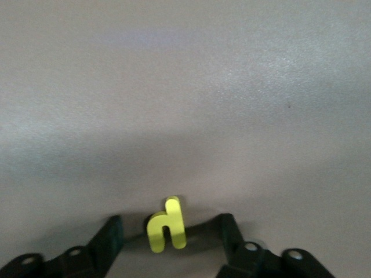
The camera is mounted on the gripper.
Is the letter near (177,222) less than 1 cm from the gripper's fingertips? no
